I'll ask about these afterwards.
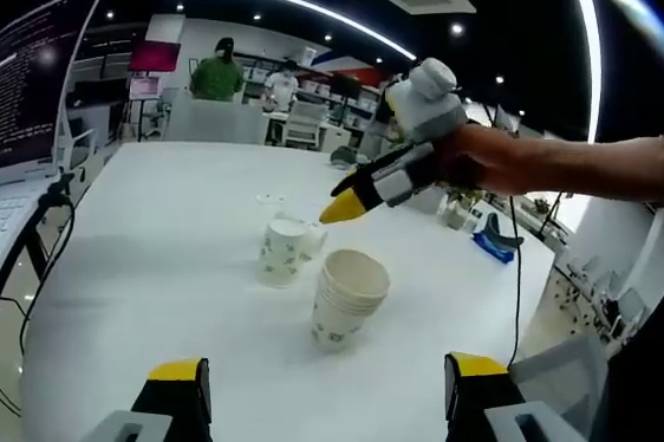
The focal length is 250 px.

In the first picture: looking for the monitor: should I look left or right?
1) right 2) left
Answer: 2
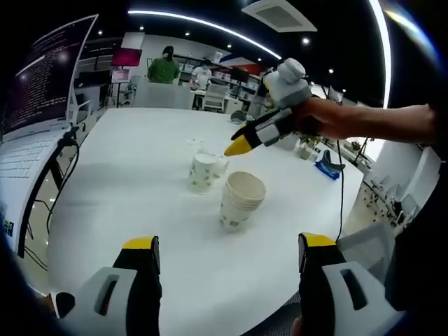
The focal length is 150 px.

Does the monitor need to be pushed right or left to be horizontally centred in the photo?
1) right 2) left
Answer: 1
